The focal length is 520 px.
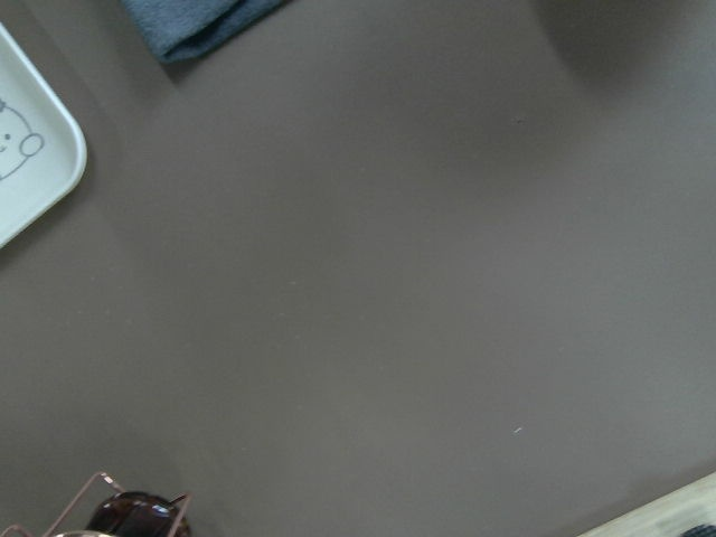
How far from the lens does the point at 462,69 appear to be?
31.6 cm

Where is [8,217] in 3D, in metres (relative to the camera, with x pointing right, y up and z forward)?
(-0.236, 0.033, 0.346)

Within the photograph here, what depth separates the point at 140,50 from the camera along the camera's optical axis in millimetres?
326

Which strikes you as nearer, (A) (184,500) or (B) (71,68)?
(B) (71,68)

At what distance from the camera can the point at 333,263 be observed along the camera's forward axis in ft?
1.115

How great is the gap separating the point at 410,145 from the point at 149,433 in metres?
0.269

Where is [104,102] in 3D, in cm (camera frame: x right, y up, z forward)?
(-16.4, 10.6, 33.3)

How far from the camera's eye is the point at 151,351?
1.173ft

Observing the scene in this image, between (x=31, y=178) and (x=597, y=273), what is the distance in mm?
374

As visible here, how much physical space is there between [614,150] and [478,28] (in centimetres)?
11.2

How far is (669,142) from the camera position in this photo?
316 millimetres

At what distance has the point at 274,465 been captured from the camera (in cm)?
36.5

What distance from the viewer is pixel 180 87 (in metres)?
0.328

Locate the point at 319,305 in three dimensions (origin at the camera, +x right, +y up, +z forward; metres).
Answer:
(-0.027, -0.026, 0.345)

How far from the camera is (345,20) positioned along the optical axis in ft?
1.037

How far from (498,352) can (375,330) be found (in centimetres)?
8.3

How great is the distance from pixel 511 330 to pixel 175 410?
0.238m

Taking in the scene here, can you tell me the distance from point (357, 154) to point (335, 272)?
77 millimetres

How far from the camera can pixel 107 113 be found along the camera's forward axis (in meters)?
0.334

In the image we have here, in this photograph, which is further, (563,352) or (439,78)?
(563,352)
